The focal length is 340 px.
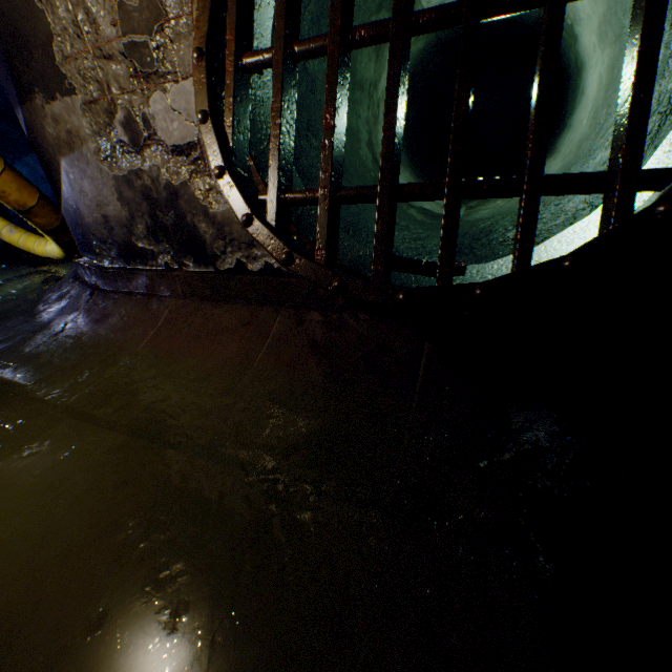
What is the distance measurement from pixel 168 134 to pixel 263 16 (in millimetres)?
1151

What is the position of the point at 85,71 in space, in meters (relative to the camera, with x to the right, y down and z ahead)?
(-2.07, -2.18, 2.78)

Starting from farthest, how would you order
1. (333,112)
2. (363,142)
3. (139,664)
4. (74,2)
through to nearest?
(363,142) → (74,2) → (333,112) → (139,664)

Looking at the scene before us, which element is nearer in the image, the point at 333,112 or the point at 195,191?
the point at 333,112

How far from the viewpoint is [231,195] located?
70.7 inches

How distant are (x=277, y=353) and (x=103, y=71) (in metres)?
2.68

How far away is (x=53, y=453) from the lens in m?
2.27

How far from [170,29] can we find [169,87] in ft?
1.14

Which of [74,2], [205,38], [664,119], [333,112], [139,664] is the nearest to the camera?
[139,664]

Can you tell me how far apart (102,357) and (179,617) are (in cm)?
244

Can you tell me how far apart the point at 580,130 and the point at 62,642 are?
19.8 ft

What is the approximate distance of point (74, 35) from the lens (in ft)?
8.70

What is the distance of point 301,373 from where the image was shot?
8.13 feet

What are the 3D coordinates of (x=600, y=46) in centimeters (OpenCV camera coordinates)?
(286, -313, 364)

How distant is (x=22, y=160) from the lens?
8531 mm

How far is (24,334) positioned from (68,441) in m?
2.20

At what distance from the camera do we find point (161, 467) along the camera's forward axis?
6.80 ft

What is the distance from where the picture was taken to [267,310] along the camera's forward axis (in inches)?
117

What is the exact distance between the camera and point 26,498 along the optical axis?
6.42 ft

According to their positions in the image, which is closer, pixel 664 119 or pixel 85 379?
pixel 664 119

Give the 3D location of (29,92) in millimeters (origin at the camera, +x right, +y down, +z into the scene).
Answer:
(-2843, -2258, 3121)

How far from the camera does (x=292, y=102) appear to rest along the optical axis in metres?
1.79

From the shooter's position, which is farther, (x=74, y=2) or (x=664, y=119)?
(x=74, y=2)
